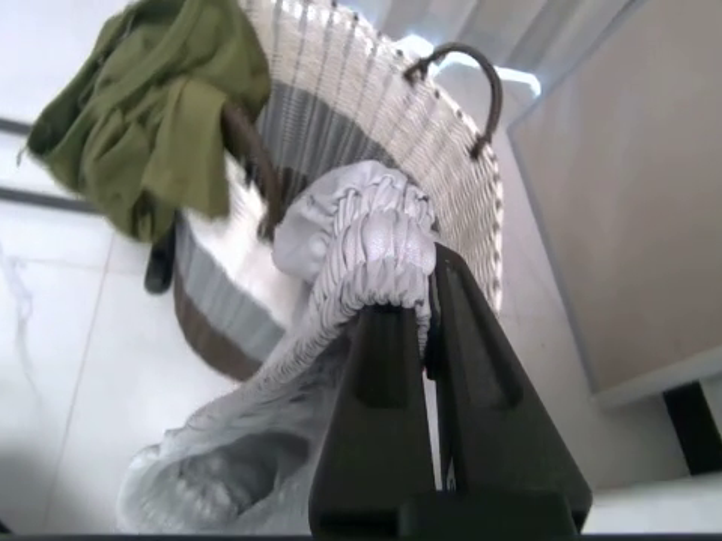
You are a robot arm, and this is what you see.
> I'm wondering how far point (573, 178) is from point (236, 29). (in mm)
Roughly 951mm.
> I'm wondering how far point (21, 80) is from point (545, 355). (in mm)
Roughly 1179mm.
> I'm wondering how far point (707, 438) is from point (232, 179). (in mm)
Roughly 1095mm.
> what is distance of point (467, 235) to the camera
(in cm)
Roughly 58.7cm.
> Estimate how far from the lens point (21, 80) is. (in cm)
Roughly 92.5cm.
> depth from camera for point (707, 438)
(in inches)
Roughly 38.8in.
